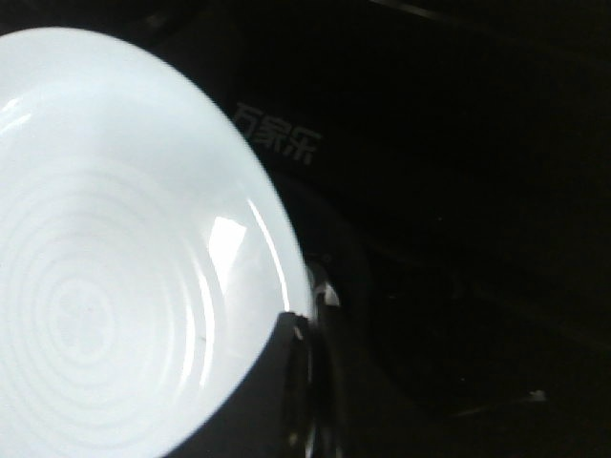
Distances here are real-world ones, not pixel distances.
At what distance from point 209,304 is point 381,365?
3.02 inches

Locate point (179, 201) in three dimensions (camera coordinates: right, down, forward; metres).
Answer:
(-0.038, -0.005, 0.146)

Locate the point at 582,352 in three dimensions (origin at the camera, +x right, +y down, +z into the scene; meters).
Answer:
(0.100, 0.048, 0.169)

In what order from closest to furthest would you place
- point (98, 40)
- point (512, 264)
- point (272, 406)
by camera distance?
1. point (272, 406)
2. point (98, 40)
3. point (512, 264)

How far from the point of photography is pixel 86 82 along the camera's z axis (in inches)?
5.77

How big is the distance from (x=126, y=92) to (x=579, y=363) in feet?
0.58

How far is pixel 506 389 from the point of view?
17.3cm

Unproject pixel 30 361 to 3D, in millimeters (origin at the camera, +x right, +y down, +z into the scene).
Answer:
(-91, 48, 158)

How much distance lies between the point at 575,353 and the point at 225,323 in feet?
0.41

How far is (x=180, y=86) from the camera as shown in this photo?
0.451 ft

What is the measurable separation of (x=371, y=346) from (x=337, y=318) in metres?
0.09

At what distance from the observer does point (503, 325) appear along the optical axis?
0.578 ft

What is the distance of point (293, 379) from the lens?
8.2cm

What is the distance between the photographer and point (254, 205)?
5.34 inches

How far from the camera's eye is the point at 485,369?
0.17m

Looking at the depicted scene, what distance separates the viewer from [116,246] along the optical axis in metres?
0.15

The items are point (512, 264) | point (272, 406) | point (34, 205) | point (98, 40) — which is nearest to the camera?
point (272, 406)

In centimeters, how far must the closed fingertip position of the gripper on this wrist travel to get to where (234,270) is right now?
3.8

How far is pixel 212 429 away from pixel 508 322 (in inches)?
5.54

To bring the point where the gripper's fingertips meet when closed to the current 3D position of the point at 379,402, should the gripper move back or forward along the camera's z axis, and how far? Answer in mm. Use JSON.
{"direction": "back", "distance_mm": 42}

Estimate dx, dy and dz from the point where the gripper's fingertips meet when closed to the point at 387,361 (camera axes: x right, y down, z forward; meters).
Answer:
(0.030, 0.024, 0.067)

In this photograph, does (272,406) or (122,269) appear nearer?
(272,406)

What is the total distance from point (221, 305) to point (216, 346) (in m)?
0.01

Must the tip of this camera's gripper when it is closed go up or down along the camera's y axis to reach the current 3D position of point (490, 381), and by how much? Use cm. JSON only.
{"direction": "down", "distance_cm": 2.8}

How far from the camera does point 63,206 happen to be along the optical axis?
0.16 metres

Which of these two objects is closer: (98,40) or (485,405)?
(98,40)

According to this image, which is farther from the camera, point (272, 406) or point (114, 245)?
point (114, 245)
